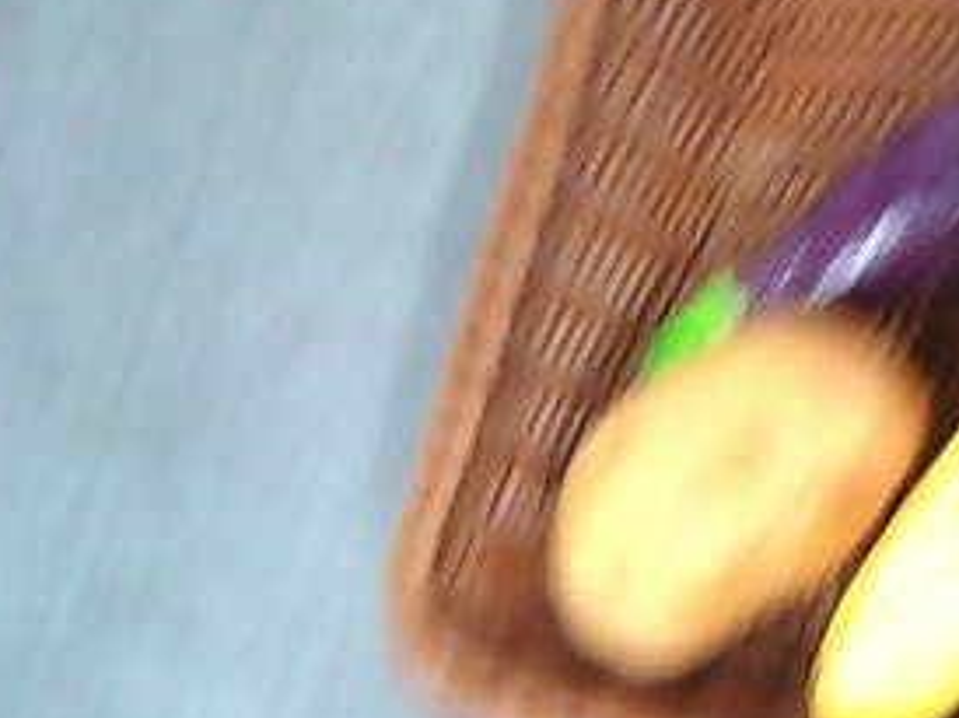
Prompt: If a waterline drawn on the image rose steadily from its bottom edge, which of the tan potato or the green cap located at (712,309) would it reach last?
Response: the green cap

Prompt: Once the picture is rotated 180 degrees, which would have the smaller top-origin y pixel value, the tan potato or the green cap located at (712,309)?
Response: the tan potato

Prompt: Viewed in portrait after an anticlockwise quarter-turn, does the tan potato lie toward the bottom or top?
Response: top

